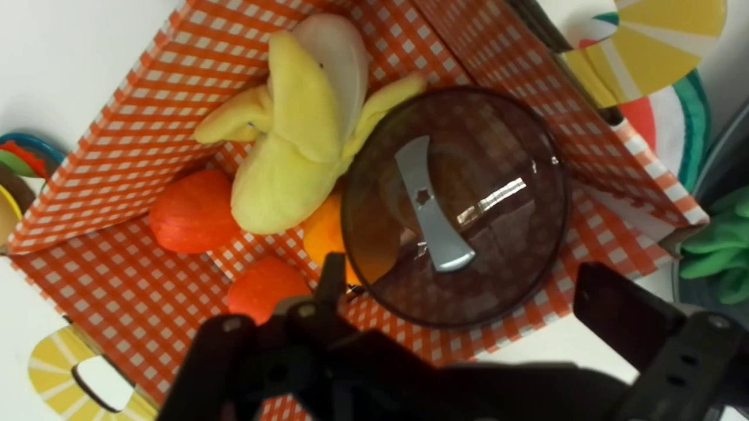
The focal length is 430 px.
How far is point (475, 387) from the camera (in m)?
0.084
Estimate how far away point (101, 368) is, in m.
0.233
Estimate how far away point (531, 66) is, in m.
0.151
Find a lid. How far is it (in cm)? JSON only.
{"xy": [456, 205], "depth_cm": 18.6}
